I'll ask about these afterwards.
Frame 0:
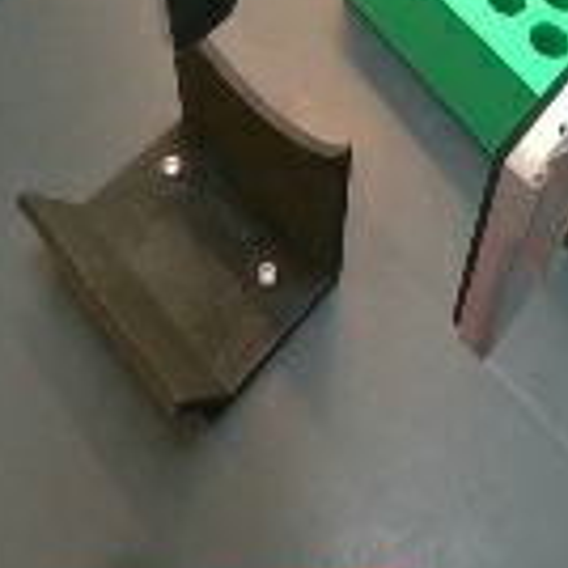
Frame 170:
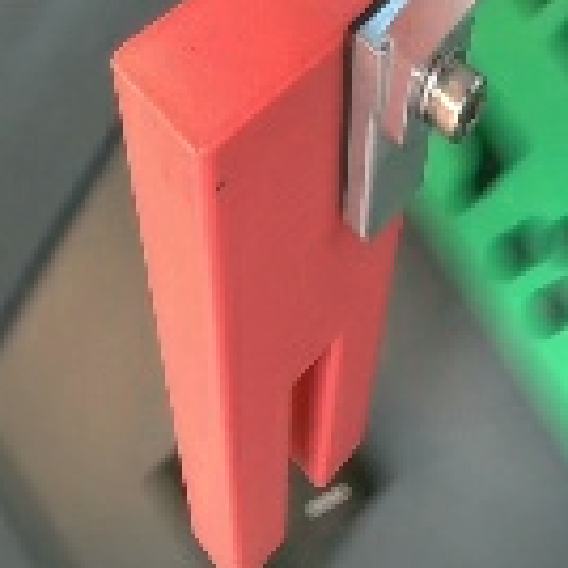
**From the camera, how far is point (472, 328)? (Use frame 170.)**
Roughly 42.9 cm

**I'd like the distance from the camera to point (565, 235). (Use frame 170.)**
Roughly 37.8 cm

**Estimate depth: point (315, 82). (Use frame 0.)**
Roughly 40.5 cm

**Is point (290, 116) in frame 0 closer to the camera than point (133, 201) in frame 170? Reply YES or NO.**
YES

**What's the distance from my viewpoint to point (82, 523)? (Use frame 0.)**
Roughly 29.0 cm

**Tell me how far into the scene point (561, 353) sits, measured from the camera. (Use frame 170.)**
Roughly 36.4 cm

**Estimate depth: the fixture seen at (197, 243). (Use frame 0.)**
Roughly 34.5 cm

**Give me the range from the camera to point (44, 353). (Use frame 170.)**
Roughly 54.0 cm

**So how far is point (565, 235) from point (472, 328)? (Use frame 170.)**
Roughly 7.8 cm

